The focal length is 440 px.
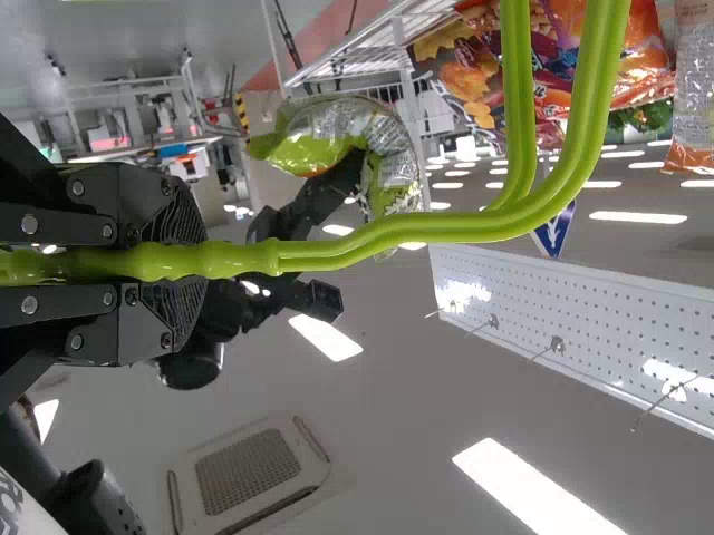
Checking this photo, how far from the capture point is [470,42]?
0.556 metres

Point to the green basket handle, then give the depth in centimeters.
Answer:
[446, 229], 14.4 centimeters

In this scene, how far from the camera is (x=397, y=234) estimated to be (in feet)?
0.493
